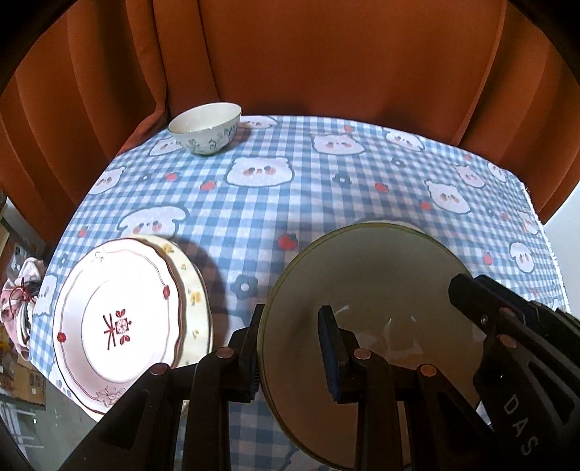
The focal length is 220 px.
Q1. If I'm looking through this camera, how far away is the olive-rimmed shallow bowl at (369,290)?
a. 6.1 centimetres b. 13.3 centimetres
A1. b

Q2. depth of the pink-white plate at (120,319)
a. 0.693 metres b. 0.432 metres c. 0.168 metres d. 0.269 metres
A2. c

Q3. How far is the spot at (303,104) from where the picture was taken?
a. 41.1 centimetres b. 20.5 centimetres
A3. a

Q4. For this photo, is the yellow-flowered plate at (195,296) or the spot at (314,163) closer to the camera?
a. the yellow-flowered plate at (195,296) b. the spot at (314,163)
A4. a

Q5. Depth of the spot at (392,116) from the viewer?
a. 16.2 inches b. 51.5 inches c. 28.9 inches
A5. a

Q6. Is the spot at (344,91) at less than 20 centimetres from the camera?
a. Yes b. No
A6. b

